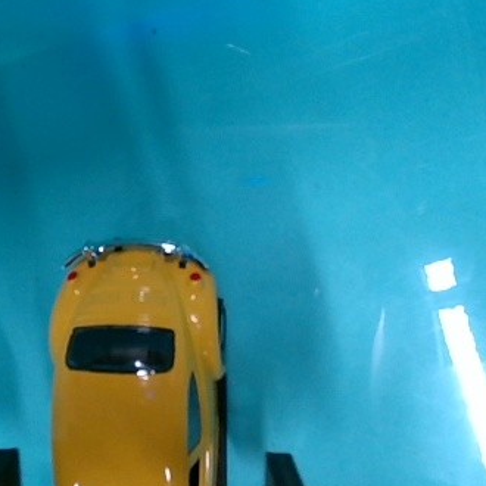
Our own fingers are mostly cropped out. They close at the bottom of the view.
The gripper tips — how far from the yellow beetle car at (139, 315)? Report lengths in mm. 56
